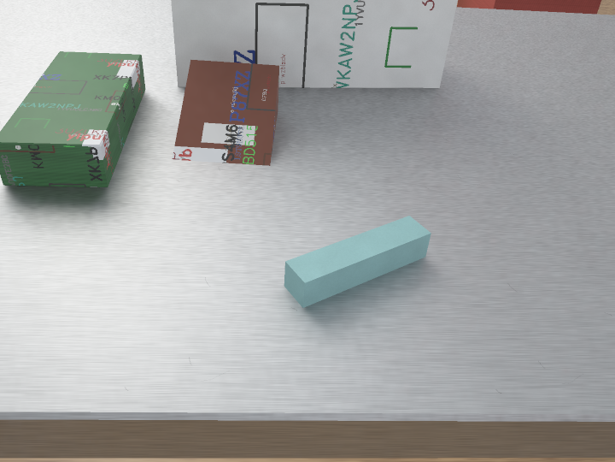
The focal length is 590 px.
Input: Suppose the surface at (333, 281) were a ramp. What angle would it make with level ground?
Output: 90°
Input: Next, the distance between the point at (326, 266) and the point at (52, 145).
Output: 6.6 inches
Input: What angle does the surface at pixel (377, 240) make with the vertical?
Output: 90°
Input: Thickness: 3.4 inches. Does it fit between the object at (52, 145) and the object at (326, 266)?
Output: yes
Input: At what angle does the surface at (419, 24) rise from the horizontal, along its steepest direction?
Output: 90°
